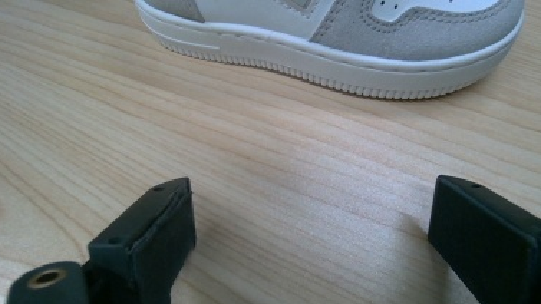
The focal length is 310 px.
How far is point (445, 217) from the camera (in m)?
0.084
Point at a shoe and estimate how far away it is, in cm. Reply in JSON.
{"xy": [408, 49], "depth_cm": 11.4}
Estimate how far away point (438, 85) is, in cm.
12.5
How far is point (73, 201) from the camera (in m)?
0.112
